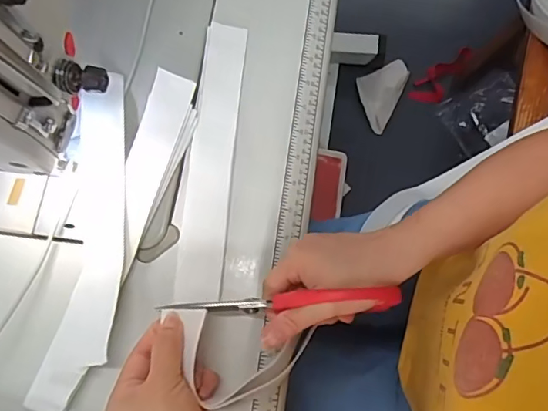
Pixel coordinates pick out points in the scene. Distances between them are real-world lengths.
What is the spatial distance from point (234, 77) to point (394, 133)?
2.598ft

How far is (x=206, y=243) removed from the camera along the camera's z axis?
1.471ft

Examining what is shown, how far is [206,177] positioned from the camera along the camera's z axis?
17.94 inches

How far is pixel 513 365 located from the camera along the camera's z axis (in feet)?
0.89

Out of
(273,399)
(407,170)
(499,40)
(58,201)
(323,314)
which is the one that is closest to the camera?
(323,314)

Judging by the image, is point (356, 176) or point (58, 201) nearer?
point (58, 201)

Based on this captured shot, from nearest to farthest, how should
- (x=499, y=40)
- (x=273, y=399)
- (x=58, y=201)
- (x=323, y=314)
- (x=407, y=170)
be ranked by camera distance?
(x=323, y=314) < (x=273, y=399) < (x=58, y=201) < (x=499, y=40) < (x=407, y=170)

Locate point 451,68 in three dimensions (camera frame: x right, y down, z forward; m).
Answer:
(0.432, -0.334, 1.156)

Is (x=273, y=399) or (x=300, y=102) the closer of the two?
(x=273, y=399)

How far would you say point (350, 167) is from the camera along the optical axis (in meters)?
1.16

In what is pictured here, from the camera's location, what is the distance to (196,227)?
451 millimetres

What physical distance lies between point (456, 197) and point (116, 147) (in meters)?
0.30

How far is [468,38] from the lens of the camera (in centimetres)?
129.2

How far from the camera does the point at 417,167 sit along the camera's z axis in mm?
1158

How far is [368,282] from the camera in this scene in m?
0.37

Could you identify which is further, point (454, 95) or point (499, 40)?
point (454, 95)

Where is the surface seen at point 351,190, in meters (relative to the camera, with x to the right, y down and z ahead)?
(0.186, -0.037, 1.161)

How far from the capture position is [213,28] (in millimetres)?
481

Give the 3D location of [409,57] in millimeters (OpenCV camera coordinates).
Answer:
(375, -408, 1321)

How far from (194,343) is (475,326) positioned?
0.20 meters

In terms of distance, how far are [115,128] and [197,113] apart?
0.07m

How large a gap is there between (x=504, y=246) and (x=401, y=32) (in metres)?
1.10

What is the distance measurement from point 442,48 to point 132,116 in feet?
3.58
